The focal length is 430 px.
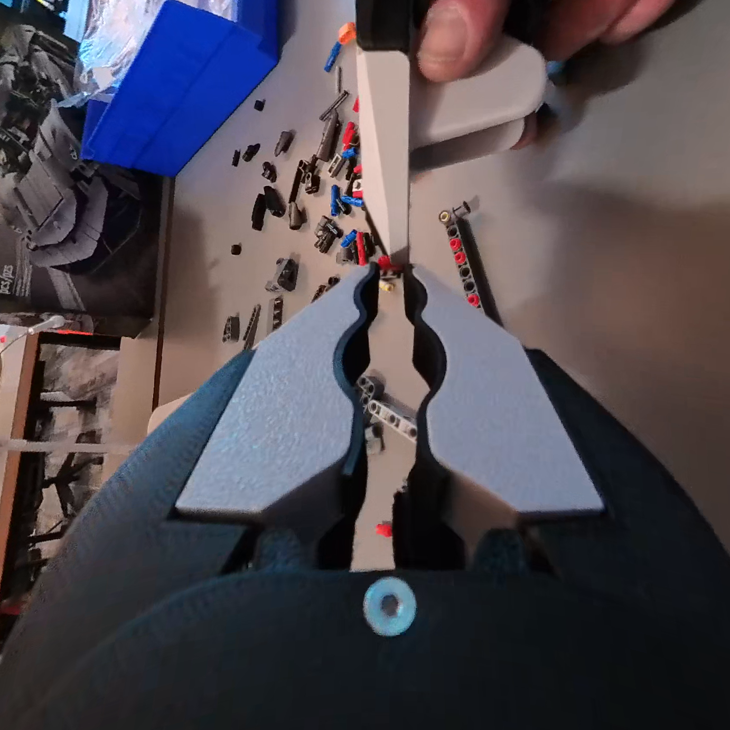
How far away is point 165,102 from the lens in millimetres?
419

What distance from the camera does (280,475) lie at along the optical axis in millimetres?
72

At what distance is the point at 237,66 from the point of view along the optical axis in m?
0.379

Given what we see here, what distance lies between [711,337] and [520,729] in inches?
5.74

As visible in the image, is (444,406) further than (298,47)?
No

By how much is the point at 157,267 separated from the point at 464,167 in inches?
19.31

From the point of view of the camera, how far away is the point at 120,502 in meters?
0.070

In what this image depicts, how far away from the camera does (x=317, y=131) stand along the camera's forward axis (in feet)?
1.058

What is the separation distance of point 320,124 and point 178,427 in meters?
0.316

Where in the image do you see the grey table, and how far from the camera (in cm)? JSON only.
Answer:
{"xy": [654, 298], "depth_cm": 15.0}

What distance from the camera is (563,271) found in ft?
0.574

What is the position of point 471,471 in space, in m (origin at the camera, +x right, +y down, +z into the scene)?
(0.017, 0.017, 0.070)

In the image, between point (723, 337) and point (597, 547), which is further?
point (723, 337)

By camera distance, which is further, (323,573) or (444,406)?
(444,406)

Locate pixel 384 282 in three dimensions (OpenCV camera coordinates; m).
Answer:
(0.012, -0.052, 0.252)

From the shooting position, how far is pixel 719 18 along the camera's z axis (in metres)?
0.133

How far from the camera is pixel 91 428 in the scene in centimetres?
368.3

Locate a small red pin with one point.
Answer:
(388, 262)

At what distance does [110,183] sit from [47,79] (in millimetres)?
141
